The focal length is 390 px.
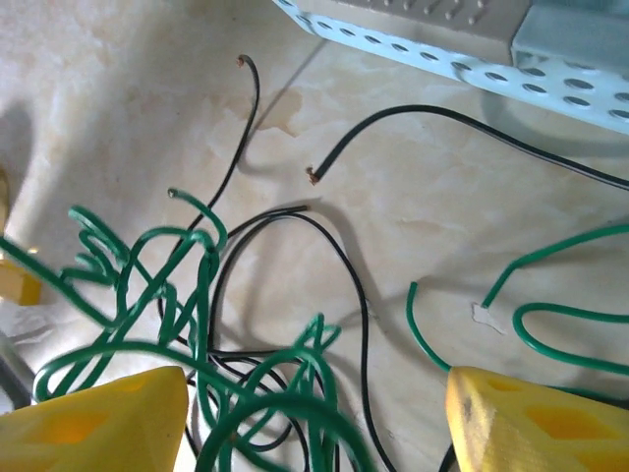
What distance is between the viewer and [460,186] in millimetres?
173

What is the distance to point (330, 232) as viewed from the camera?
20.4 centimetres

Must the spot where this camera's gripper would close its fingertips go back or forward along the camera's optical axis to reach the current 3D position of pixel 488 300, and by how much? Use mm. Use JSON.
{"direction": "forward", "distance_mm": 70}

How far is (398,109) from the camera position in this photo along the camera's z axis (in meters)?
0.191

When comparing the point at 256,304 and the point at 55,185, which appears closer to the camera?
the point at 256,304

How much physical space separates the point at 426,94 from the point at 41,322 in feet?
1.221

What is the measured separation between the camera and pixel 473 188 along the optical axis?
0.558ft

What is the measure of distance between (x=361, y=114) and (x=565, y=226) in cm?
10.8

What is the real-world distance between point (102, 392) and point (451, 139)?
0.164 meters

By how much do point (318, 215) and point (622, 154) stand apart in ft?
0.434

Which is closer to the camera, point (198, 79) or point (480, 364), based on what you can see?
point (480, 364)

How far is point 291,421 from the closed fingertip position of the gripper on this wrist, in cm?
12.8

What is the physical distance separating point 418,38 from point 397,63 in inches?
3.51

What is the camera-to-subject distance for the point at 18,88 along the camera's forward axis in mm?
415

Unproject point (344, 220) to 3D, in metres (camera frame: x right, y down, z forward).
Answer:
(0.015, -0.010, 0.201)

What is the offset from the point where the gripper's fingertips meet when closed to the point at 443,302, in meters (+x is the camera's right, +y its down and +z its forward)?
(0.057, -0.008, 0.079)

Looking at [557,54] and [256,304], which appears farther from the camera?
[256,304]

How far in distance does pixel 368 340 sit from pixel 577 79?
133mm

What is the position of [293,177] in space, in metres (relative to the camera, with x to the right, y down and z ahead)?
(-0.012, -0.035, 0.220)

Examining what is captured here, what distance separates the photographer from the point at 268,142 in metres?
0.231

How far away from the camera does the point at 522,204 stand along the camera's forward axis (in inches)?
6.29

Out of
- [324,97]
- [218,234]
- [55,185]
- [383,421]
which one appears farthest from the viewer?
[55,185]

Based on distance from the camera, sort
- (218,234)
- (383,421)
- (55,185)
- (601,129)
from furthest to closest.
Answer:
(55,185) > (218,234) > (383,421) > (601,129)

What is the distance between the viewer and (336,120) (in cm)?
20.9

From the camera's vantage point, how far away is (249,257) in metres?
0.231

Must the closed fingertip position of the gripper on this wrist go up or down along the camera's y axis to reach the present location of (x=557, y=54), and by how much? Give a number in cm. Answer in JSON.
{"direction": "up", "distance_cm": 7.7}

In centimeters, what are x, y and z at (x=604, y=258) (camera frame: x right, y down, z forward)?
(10.9, 0.7, 14.4)
